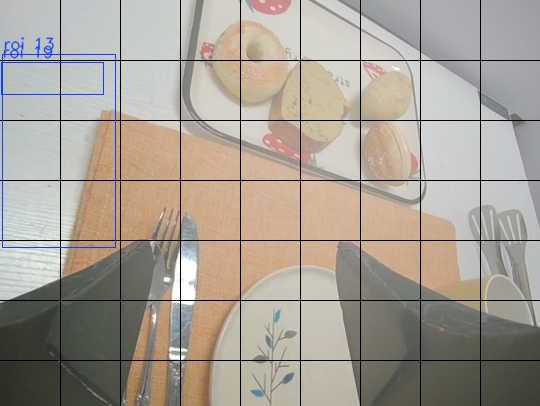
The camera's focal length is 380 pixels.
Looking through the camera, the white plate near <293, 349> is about 340mm away.
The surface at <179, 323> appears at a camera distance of 297mm.
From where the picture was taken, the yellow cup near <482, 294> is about 364mm away.
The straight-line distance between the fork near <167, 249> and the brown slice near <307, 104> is 234mm.
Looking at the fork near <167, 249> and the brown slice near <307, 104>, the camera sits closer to the fork.
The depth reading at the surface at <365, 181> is 483mm.
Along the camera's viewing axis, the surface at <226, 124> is 392mm out.
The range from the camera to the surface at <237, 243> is 349mm.
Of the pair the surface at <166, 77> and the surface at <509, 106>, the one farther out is the surface at <509, 106>.
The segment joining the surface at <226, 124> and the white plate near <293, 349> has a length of 227mm.
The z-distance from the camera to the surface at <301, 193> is 403mm.
